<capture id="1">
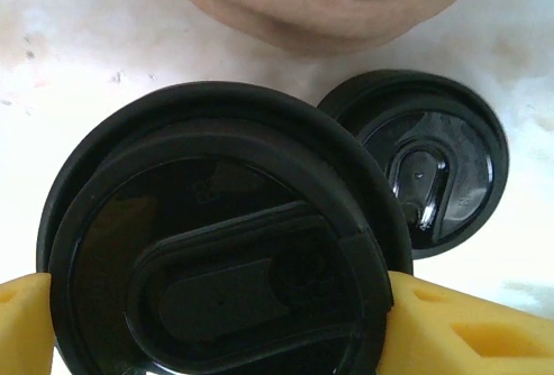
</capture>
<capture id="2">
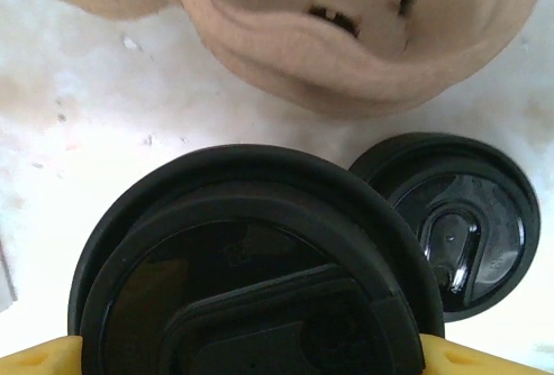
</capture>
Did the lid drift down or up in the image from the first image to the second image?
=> Down
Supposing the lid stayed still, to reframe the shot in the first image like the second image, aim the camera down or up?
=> Up
